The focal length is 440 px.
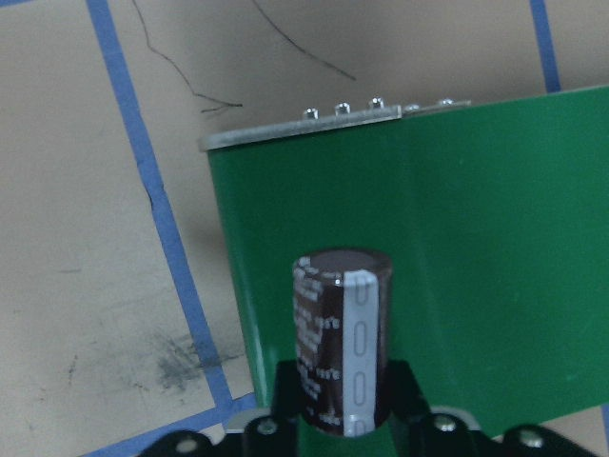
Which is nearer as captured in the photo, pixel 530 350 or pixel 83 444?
pixel 530 350

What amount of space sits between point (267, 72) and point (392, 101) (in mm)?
72

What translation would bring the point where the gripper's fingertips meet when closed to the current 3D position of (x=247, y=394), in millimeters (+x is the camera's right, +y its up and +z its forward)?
(-47, -38, 94)

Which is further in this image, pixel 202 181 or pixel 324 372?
pixel 202 181

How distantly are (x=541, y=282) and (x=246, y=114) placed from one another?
0.169 m

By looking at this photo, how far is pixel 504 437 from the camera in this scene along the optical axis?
106 millimetres

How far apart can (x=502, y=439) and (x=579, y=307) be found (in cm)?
12.7

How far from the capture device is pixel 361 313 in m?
0.123

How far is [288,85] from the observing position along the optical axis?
0.242 meters

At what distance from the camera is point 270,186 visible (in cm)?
17.5

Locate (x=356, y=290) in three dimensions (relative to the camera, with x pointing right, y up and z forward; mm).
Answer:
(13, -17, 121)

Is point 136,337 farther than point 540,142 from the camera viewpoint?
Yes

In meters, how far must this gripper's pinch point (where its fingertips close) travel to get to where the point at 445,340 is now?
0.059

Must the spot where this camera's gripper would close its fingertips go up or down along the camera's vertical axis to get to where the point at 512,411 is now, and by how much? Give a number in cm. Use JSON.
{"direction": "down", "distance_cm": 2.6}

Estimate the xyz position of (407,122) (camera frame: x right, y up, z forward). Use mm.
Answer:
(41, 44, 183)

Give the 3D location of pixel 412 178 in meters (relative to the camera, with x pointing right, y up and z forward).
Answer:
(0.044, 0.021, 0.185)

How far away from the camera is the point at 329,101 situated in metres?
0.246

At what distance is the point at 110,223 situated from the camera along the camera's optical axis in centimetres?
23.3

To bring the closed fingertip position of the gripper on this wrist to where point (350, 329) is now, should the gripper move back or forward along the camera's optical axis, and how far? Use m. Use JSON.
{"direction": "back", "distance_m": 0.037}

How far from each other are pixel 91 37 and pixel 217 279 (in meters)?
0.140

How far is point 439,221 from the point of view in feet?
0.620

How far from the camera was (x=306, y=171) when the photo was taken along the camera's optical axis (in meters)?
0.177

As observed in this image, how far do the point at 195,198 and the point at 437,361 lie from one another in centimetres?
14.7

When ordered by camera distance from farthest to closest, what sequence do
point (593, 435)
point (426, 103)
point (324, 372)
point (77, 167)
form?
point (593, 435) → point (426, 103) → point (77, 167) → point (324, 372)

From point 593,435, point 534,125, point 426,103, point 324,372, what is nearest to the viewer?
point 324,372

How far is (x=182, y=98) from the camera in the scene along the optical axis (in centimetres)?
23.3
